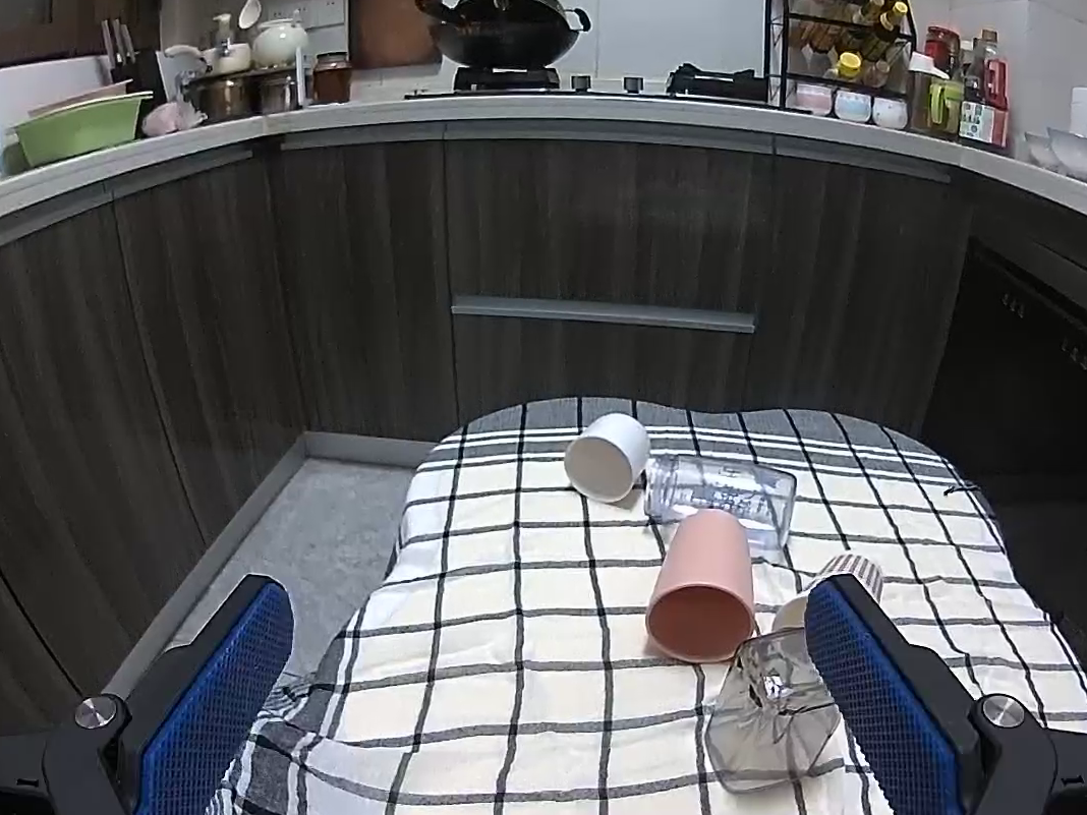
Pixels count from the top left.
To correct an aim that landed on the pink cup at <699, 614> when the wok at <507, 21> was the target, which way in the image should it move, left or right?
Left.
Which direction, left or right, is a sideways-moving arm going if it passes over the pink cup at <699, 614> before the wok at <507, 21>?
Left.
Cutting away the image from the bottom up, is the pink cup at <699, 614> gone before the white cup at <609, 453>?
Yes.
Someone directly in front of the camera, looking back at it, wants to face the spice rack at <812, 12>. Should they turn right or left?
Left.
